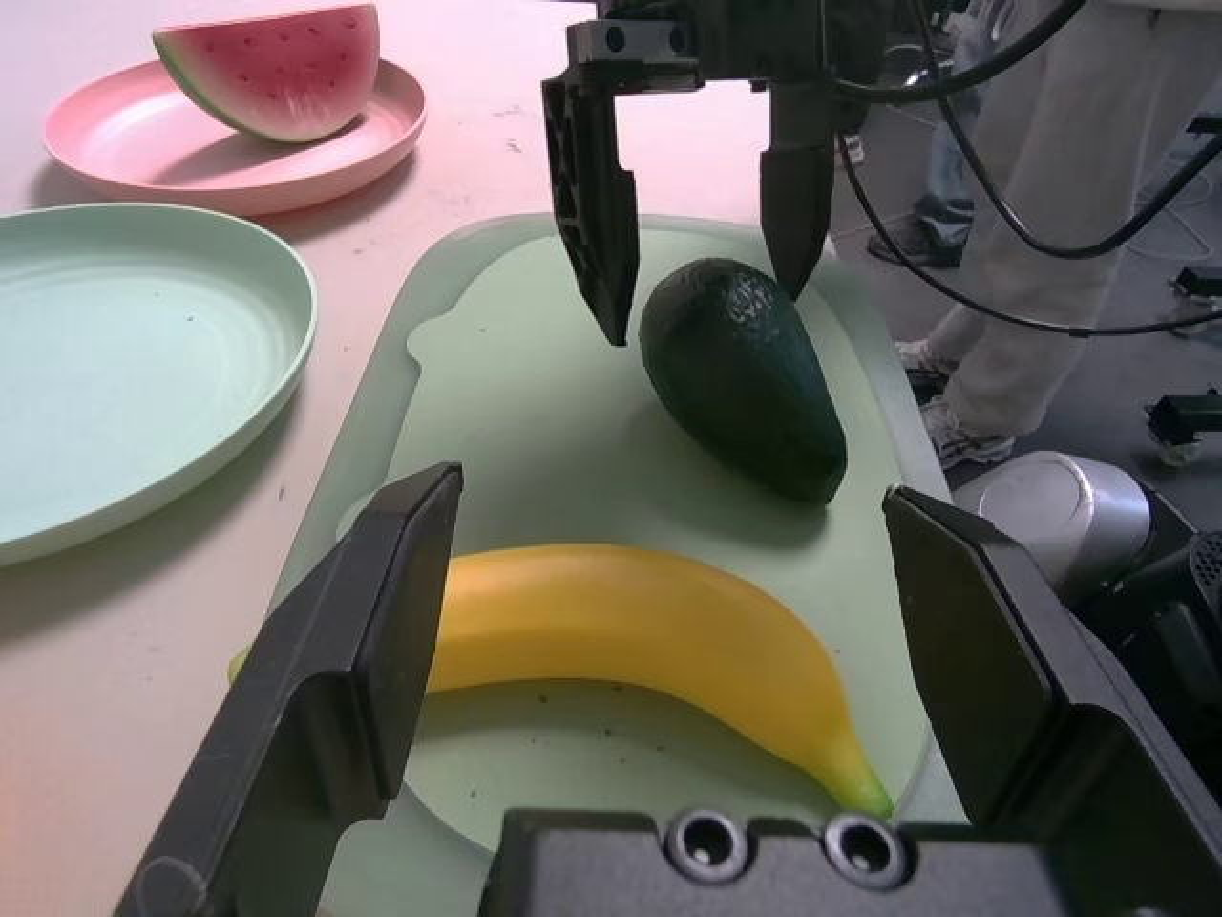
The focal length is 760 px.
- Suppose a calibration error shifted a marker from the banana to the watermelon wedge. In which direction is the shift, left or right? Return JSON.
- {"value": "left"}
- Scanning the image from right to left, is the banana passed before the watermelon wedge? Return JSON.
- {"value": "yes"}
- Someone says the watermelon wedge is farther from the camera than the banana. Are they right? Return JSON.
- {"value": "yes"}
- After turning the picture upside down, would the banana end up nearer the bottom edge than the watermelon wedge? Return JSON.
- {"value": "no"}
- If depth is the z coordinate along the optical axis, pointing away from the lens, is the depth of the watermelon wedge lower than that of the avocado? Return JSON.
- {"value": "no"}
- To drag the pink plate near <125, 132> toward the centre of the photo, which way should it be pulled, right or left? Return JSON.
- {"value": "right"}
